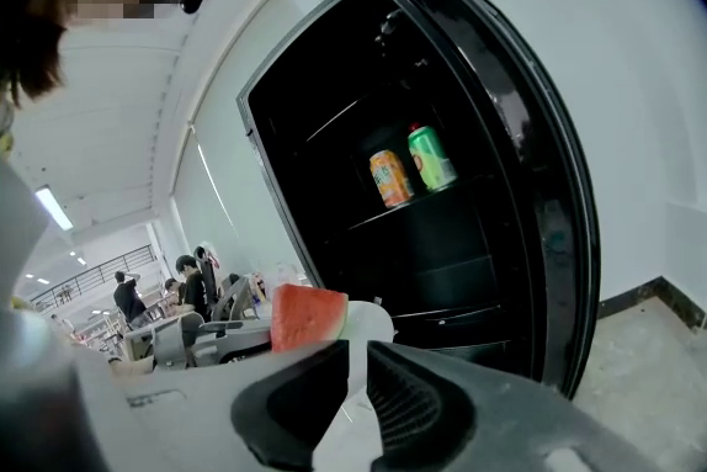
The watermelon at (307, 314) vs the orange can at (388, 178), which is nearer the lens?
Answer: the watermelon
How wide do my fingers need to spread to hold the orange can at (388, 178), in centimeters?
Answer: roughly 6.3 centimeters
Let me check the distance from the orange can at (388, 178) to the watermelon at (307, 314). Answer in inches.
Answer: roughly 11.3 inches
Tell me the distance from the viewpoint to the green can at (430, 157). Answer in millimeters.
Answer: roughly 287 millimeters
